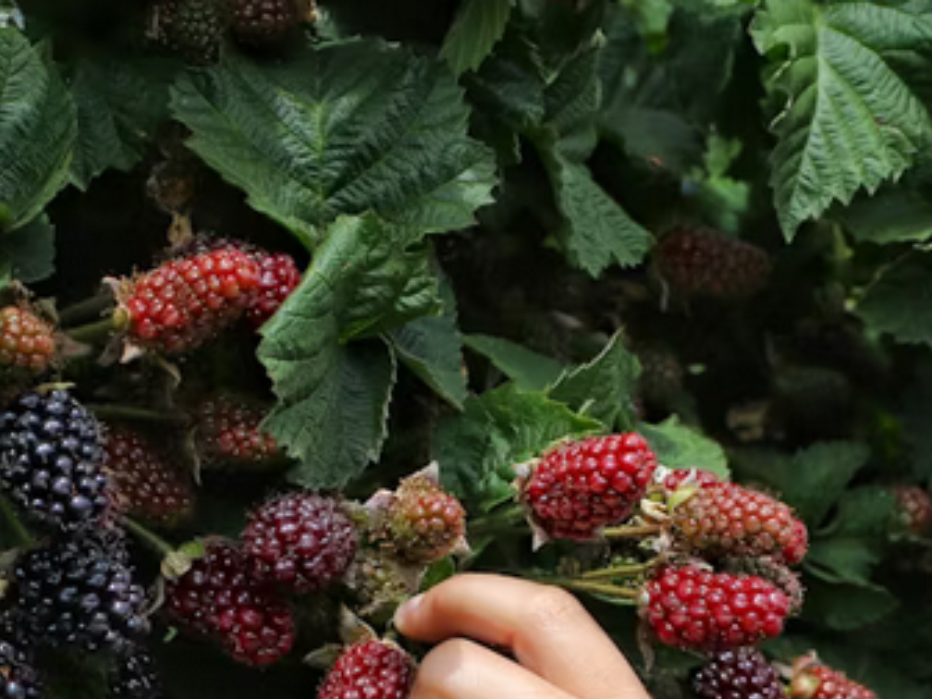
Input: Does a 2.3 inches opening suffice to grasp the dark purple blackberry at <81, 597> across its width?
Output: Yes
Input: I'd like the distance from the camera to the dark purple blackberry at <81, 597>.
Output: Approx. 21.0 inches
Input: Work out how long the unripe red blackberry at <714, 608> is.
Output: Approx. 1.2 inches
